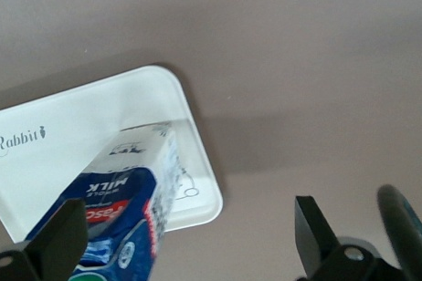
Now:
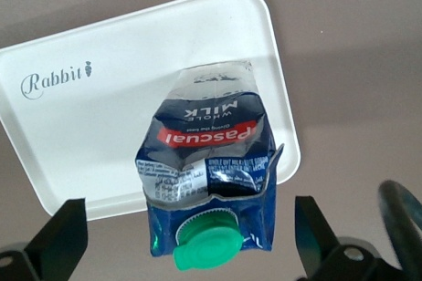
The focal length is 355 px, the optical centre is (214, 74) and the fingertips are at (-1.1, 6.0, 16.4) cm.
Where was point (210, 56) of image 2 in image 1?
[139, 119]
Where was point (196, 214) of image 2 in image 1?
[75, 275]
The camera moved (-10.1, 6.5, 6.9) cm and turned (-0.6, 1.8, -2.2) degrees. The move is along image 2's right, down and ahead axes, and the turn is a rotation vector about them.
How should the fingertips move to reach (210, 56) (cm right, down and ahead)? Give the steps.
Match in image 1: (139, 119)
Lens distortion: small
Without the rotation = (139, 119) rotated by (0.6, -1.8, 2.2) degrees = (126, 112)
Parallax in x = 126 − 210 = -84 px
Pixels from centre = 126 − 214 = -88 px
Depth = (focal length × move right − pixels from centre × move ahead) ÷ parallax = (355 × (-10.1) − (-88) × 6.9) ÷ (-84) = (-3585.5 − (-607.2)) ÷ (-84) = -2978.3 ÷ (-84) = 35.5 cm
Right of the camera = (x − centre x) × depth ÷ focal length = (210 − 214) × 35.5 ÷ 355 = -0.4 cm
Down from the camera = (y − centre y) × depth ÷ focal length = (56 − 74) × 35.5 ÷ 355 = -1.8 cm
From the fingertips = (right, down, depth) − fingertips = (-0.4, -1.8, 35.5) − (-1.1, 6.0, 16.4) = (0.7, -7.8, 19.1) cm
Would the fingertips close on that exact spot? no
